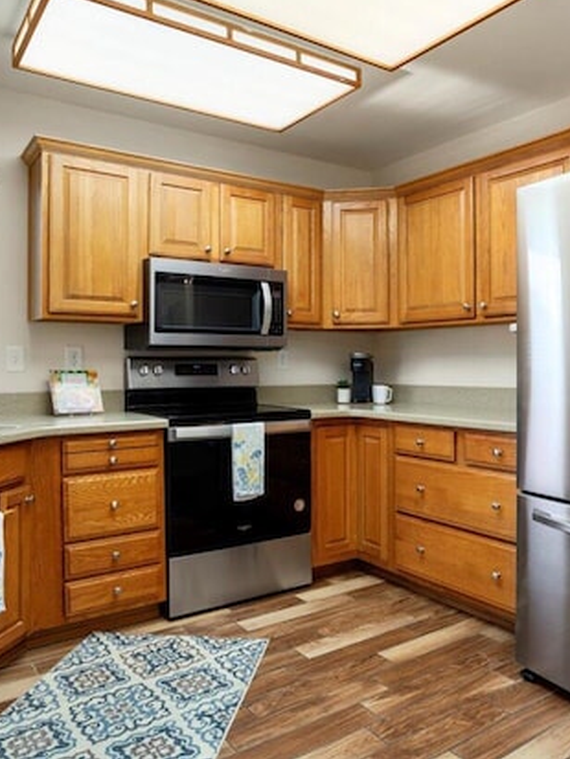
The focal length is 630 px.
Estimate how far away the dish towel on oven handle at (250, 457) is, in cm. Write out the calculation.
Opposite edges: (248, 422), (247, 501)
Physical size ≈ 37.5 cm
Size in the image = √((248 − 247)² + (501 − 422)²) = 79 px
Depth = focal length × physical size ÷ size in the image = 630 × 37.5 ÷ 79 = 299.1 cm
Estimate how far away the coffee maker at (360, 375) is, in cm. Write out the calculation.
Opposite edges: (361, 352), (361, 403)
Physical size ≈ 31.3 cm
Size in the image = 403 − 352 = 51 px
Depth = focal length × physical size ÷ size in the image = 630 × 31.3 ÷ 51 = 386.6 cm
